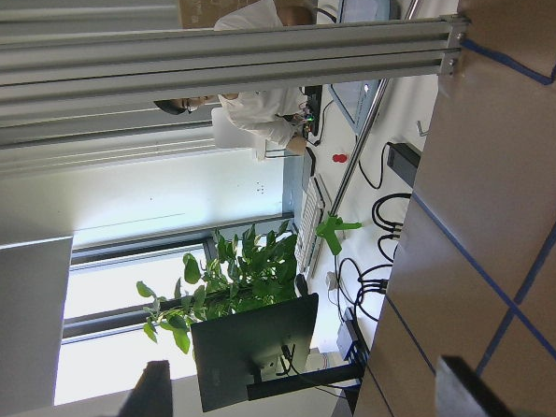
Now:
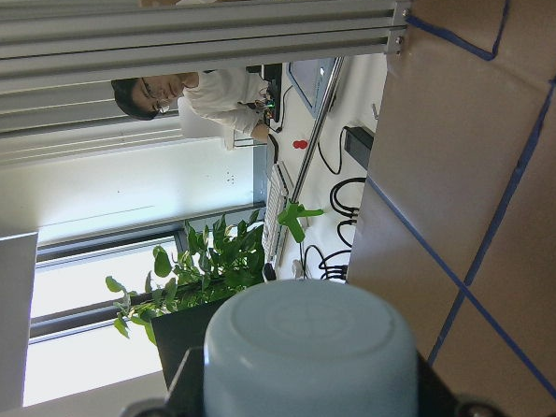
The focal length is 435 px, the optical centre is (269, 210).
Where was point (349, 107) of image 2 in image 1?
[392, 124]
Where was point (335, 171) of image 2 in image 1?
[376, 186]
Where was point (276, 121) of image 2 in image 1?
[314, 134]
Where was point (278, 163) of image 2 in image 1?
[315, 175]
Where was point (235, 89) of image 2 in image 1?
[273, 101]
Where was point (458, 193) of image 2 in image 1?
[510, 212]
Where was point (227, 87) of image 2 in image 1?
[265, 99]
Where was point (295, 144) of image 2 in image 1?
[334, 158]
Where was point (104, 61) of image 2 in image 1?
[175, 81]
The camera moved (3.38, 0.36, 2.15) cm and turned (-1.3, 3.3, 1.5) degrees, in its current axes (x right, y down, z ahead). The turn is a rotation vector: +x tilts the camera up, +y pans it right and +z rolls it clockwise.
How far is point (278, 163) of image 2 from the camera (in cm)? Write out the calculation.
In image 1: (315, 175)
Lens distortion: small
Corrected for the turn = (315, 175) rotated by (1.3, -3.3, -1.5) degrees = (289, 164)
Parallax in x = 289 − 278 = 11 px
Pixels from centre = 289 − 269 = 20 px
Depth = (focal length × move right − pixels from centre × move ahead) / parallax = (435 × 3.38 − 20 × 2.15) / 11 = (1470.3 − 43) / 11 = 1427.3 / 11 = 129.8 cm
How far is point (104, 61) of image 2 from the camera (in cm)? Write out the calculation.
In image 1: (175, 81)
Lens distortion: small
Corrected for the turn = (175, 81) rotated by (1.3, -3.3, -1.5) degrees = (144, 71)
Parallax in x = 144 − 104 = 40 px
Pixels from centre = 144 − 269 = -125 px
Depth = (focal length × move right − pixels from centre × move ahead) / parallax = (435 × 3.38 − (-125) × 2.15) / 40 = (1470.3 − (-268.75)) / 40 = 1739.05 / 40 = 43.5 cm
